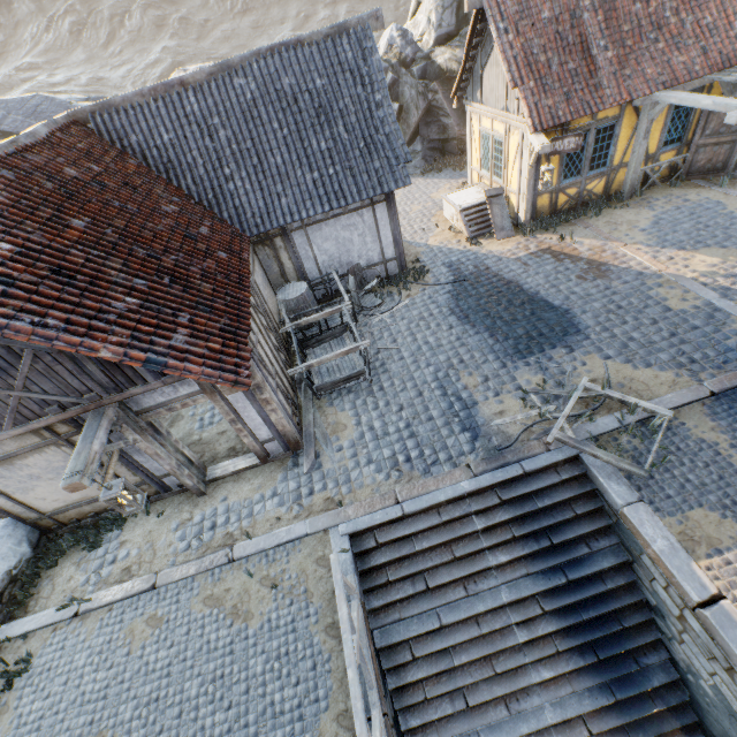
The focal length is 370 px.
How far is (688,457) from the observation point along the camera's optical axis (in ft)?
20.1

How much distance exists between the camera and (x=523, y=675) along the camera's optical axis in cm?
606

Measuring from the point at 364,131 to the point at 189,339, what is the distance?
7039 mm

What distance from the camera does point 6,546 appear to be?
6.95 m

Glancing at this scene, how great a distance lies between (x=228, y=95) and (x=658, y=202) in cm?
1276

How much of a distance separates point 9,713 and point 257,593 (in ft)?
13.3

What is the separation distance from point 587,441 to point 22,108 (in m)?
28.8

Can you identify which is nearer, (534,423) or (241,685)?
(241,685)

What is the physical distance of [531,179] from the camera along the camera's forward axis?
1092 centimetres

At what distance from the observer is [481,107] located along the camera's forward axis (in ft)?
39.5

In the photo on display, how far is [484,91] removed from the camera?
38.4ft

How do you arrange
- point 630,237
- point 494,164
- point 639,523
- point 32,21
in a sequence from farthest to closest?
point 32,21
point 494,164
point 630,237
point 639,523

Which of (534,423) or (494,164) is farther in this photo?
(494,164)

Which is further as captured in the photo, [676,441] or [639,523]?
[676,441]

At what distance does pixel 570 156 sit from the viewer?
35.8 feet

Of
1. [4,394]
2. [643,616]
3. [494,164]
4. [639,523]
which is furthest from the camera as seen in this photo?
[494,164]

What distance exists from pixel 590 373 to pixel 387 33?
18.8m

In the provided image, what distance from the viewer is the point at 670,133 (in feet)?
36.7

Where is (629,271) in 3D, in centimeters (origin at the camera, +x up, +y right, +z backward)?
(253, 679, -959)

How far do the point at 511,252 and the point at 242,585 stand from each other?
11.0 m

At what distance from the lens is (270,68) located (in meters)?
8.82

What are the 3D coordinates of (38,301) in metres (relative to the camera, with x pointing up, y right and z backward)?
(0.80, -3.91, -4.37)

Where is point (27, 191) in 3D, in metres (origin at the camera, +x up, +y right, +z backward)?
(2.76, -5.33, -5.76)
